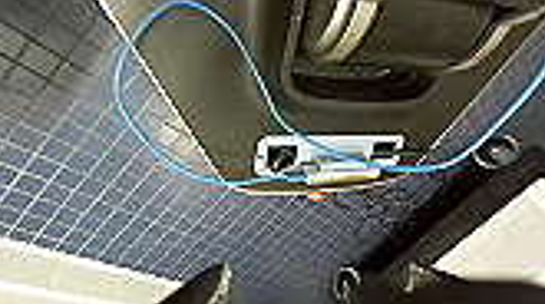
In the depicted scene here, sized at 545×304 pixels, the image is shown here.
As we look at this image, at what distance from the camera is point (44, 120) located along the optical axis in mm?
559

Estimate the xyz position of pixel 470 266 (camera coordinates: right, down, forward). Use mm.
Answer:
(602, 347, 895)

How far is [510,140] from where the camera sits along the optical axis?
3.317ft

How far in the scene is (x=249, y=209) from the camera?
0.853 meters

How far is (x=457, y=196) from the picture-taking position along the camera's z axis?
1.184 meters

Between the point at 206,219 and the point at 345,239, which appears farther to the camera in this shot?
the point at 345,239

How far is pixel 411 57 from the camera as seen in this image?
0.919 feet

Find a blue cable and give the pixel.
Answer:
(262,90)

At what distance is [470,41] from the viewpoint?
28.2 centimetres

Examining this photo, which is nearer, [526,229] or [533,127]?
[526,229]

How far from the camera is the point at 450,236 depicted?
955mm

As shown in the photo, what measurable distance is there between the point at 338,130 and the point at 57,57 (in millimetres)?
504

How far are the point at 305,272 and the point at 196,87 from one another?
0.989m

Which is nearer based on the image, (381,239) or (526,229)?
(526,229)

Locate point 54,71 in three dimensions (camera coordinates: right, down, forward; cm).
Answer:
(-39.3, -14.6, 52.6)

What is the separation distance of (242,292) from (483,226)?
82.0 centimetres

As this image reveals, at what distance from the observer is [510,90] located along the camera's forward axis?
99.8 centimetres

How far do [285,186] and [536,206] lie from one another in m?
0.888

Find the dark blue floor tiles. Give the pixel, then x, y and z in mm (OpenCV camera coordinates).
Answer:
(94, 196), at (-409, 102, 665)
